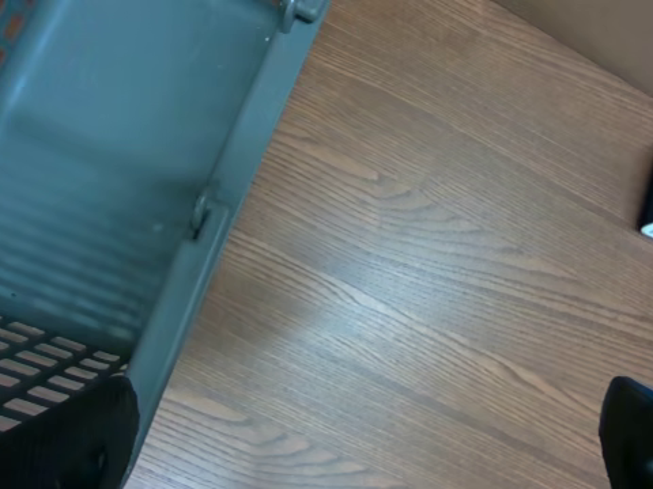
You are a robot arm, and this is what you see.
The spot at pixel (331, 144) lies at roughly 47.9 cm from the camera.
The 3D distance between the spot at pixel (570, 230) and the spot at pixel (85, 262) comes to 52.1 cm.
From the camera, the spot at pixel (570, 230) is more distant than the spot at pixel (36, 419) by 41.9 cm.
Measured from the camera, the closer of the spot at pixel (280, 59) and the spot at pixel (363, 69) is the spot at pixel (280, 59).
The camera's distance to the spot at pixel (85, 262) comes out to 44.1 cm.
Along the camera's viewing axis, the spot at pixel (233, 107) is 46.0 cm out.
